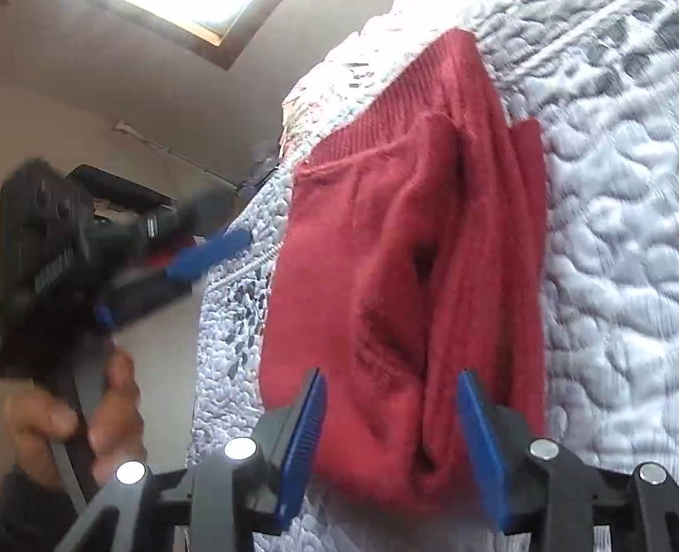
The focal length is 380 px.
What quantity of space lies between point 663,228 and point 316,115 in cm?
117.1

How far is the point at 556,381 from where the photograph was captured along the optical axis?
0.464 ft

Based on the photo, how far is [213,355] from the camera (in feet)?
1.836

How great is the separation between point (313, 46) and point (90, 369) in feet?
6.571

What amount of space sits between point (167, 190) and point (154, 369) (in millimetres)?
1204

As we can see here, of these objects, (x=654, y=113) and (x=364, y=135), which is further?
(x=364, y=135)

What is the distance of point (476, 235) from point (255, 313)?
1.106ft

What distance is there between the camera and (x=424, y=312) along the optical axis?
0.186 m

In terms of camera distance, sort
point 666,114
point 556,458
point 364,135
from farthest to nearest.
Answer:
point 364,135, point 666,114, point 556,458

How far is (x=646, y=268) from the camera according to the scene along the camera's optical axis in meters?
0.114

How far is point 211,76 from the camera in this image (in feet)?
6.431

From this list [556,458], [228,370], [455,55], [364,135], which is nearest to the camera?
[556,458]

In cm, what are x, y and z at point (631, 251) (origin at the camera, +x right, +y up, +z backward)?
(11.9, 1.1, -12.2)

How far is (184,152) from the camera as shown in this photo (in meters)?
2.505

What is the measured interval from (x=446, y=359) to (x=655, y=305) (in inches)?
3.75

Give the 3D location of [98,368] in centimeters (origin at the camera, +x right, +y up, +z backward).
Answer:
(-14.3, -5.1, -18.4)

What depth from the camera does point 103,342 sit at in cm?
19.2

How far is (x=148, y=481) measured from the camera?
0.218 feet

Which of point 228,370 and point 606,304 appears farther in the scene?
point 228,370

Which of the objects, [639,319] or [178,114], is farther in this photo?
[178,114]

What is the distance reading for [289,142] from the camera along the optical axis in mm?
1245

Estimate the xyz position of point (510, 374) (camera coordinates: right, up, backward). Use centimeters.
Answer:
(7.4, -4.4, -15.1)
